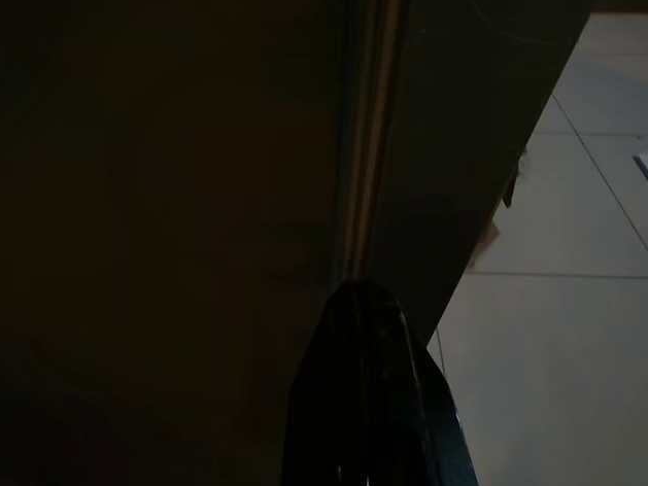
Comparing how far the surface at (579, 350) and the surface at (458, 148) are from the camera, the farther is the surface at (579, 350).
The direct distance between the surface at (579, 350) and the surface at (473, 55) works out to 91.1 cm.
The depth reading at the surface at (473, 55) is 7.8 cm.
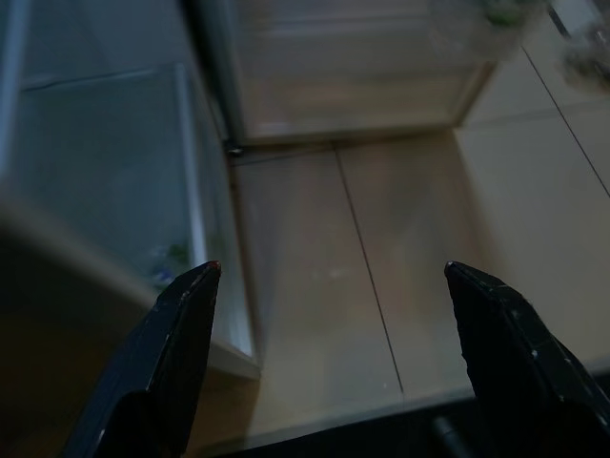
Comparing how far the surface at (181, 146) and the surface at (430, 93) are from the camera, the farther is the surface at (430, 93).
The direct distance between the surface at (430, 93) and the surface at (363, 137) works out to 17.0 cm.
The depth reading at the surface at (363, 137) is 87.8 cm.
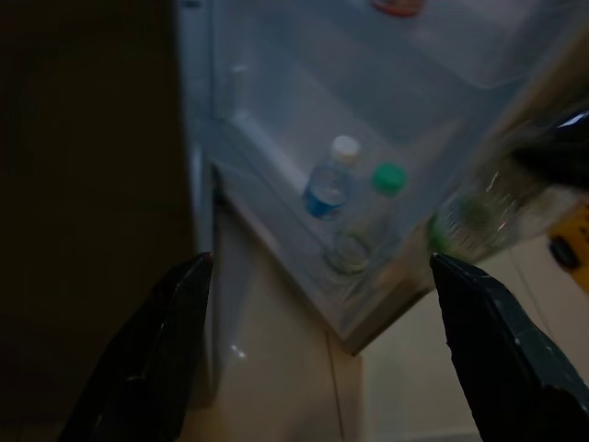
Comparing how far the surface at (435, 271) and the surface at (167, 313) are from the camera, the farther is the surface at (435, 271).
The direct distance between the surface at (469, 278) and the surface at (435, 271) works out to 1.8 cm.
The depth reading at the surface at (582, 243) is 86.6 cm.
